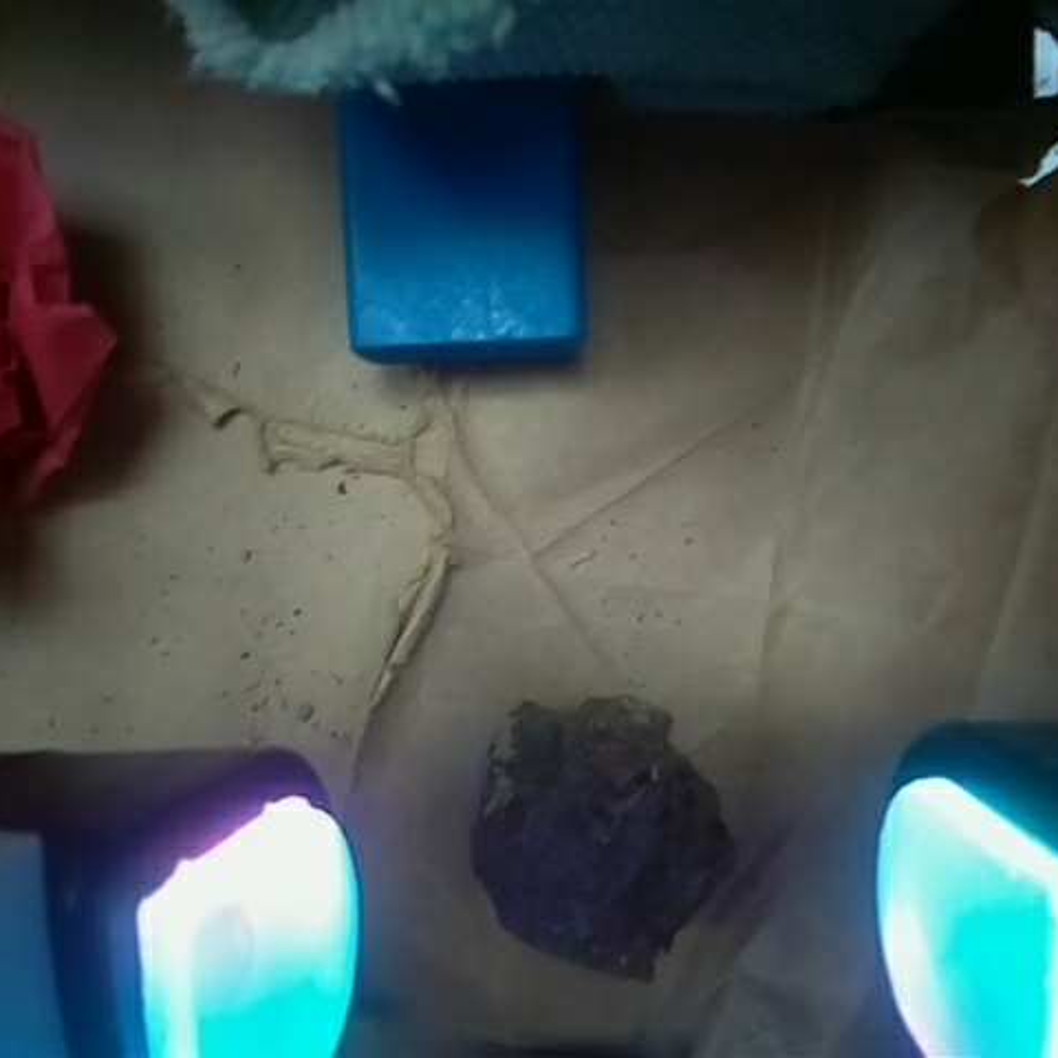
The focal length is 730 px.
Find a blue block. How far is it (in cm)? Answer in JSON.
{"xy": [463, 230], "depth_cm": 9.0}
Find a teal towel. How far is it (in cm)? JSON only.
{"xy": [792, 56], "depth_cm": 9.3}
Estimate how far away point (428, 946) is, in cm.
11.0
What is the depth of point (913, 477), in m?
0.110
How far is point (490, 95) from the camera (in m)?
0.090
